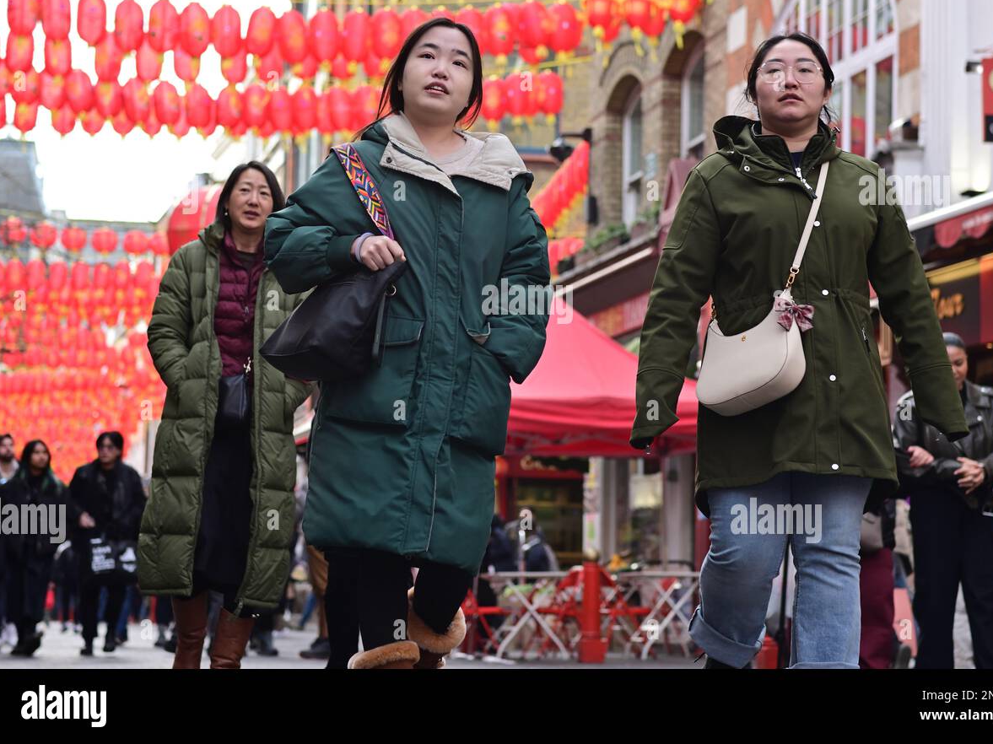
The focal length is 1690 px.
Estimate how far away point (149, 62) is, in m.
15.055
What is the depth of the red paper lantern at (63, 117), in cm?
1573.4
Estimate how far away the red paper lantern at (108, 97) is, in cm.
1545.3
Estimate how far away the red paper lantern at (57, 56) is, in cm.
1463.3
